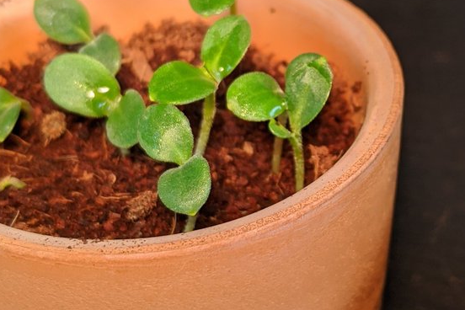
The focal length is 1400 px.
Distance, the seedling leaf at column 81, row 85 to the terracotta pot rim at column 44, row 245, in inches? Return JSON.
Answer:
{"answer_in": 1.5}
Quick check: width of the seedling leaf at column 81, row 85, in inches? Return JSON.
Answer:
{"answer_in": 0.4}
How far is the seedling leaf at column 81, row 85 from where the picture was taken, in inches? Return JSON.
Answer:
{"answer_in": 8.7}
